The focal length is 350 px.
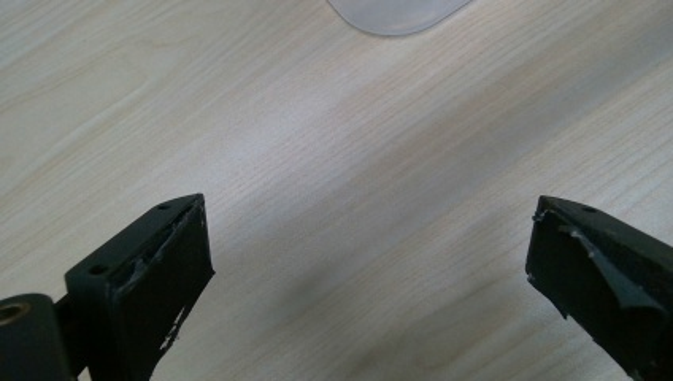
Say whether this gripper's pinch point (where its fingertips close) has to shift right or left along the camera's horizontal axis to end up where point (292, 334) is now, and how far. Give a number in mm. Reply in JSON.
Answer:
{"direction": "left", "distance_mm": 25}

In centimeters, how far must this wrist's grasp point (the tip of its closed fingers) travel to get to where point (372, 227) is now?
1.4

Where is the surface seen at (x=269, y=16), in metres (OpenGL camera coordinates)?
(-0.031, 0.080, -0.157)

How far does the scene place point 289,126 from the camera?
14.2 centimetres

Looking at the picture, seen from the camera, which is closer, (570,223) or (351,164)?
(570,223)

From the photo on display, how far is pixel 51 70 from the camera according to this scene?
17.2 cm

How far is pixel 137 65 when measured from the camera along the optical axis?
0.16 metres

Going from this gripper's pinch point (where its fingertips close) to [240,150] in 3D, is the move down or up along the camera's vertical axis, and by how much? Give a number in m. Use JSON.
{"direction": "up", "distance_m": 0.024}

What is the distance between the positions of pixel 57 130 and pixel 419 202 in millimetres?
170

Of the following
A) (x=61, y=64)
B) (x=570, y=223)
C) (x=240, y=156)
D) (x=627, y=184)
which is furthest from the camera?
(x=61, y=64)

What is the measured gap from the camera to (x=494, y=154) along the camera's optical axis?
0.403 ft

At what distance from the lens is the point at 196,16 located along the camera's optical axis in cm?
16.5

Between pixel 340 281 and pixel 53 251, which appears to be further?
pixel 53 251

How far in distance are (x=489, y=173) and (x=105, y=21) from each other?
197mm

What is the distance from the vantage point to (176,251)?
7.6 centimetres

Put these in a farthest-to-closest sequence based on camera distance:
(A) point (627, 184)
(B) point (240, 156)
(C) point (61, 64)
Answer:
(C) point (61, 64) > (B) point (240, 156) > (A) point (627, 184)

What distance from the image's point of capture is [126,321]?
59 mm

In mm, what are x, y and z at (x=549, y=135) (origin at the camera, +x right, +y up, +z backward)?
(75, 19, -121)

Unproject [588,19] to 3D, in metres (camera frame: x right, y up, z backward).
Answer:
(0.096, 0.065, -0.131)

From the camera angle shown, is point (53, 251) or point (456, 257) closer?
point (456, 257)

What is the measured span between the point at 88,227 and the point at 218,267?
0.06m

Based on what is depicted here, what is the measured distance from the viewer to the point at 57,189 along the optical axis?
15.4 cm

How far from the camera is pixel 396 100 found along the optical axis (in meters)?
0.14

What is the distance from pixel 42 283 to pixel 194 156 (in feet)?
0.28

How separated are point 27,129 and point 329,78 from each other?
149mm

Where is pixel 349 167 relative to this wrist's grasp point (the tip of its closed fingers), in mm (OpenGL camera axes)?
(-4, 16, -19)

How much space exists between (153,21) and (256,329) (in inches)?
6.06
